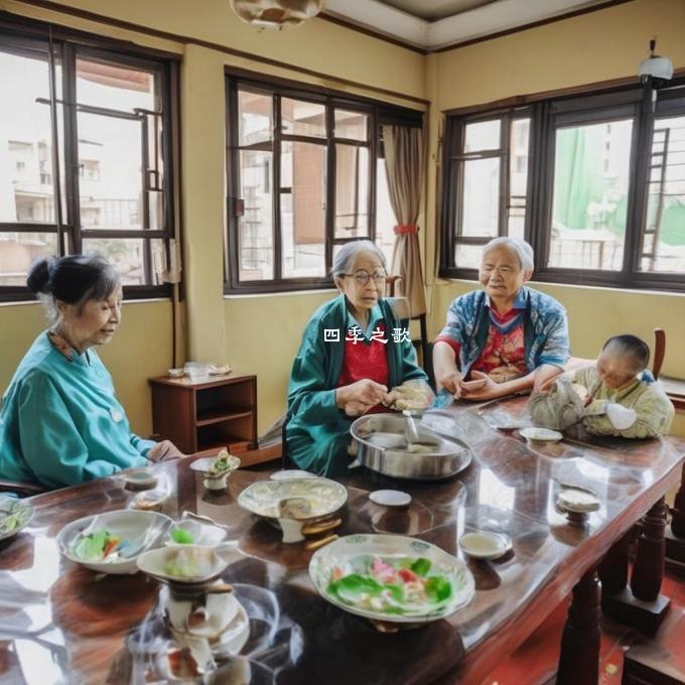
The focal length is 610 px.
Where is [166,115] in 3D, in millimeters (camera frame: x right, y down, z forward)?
(-1035, -1338, 3609)

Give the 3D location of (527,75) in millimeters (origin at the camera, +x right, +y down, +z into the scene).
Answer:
(1316, -1904, 4363)

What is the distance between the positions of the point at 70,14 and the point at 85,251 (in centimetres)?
119

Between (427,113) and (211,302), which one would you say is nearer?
(211,302)

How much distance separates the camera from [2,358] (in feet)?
10.1

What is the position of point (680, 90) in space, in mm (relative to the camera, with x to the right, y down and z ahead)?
(2058, -1537, 3732)

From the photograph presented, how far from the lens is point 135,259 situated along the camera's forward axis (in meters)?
3.62

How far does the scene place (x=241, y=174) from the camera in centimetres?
400

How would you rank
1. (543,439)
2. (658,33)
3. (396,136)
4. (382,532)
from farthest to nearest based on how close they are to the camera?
(396,136), (658,33), (543,439), (382,532)

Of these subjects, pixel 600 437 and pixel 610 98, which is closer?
pixel 600 437

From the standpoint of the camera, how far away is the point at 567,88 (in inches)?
164

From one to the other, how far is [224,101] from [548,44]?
228 cm

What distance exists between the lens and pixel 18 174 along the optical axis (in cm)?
312

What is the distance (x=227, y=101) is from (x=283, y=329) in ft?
5.01

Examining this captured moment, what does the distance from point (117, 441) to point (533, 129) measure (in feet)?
12.3

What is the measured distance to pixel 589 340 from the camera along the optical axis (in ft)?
13.7

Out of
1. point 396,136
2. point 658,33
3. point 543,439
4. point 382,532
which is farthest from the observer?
point 396,136

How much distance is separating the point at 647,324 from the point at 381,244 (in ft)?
6.84

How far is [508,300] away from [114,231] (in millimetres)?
2213

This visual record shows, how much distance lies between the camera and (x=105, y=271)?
6.44ft

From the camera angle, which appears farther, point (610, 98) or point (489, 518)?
point (610, 98)

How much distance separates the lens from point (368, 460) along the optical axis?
5.34 feet

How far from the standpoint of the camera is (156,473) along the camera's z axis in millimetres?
1656
